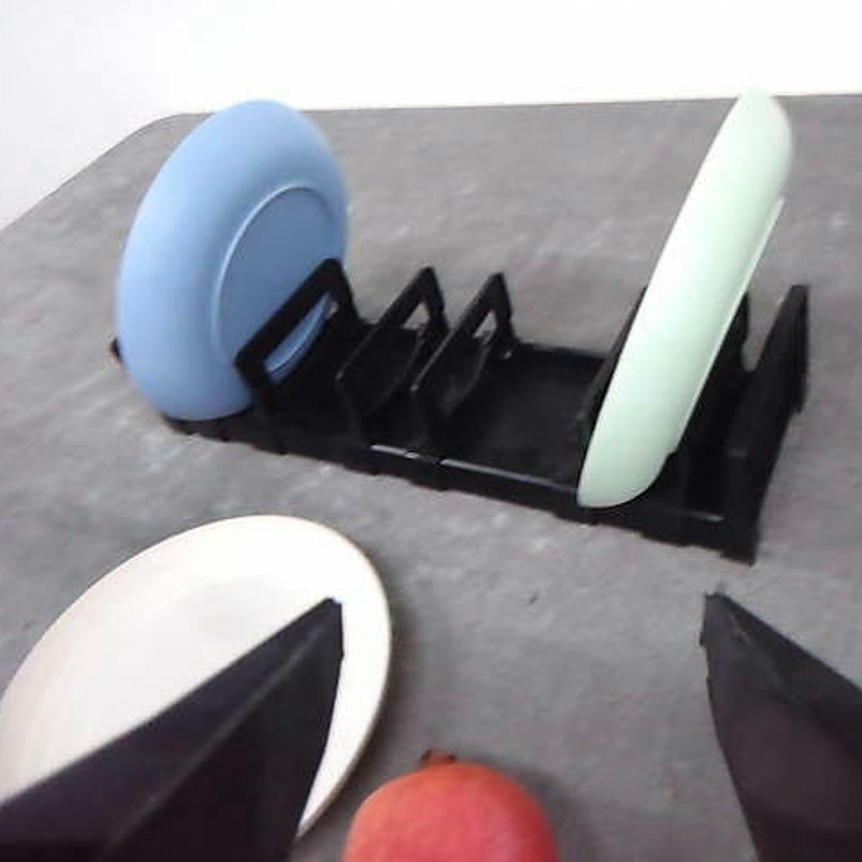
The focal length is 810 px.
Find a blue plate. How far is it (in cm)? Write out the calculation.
Pixel: (239, 216)
Edges: (140, 389), (308, 121)
Apparent size = sqrt((308 - 140)^2 + (389 - 121)^2) = 316 px
Actual size ≈ 17.5 cm
Depth = focal length * actual size / apparent size = 810 * 17.5 / 316 = 44.9 cm
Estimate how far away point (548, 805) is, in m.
0.330
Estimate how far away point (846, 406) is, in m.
0.436
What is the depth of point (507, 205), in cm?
66.2
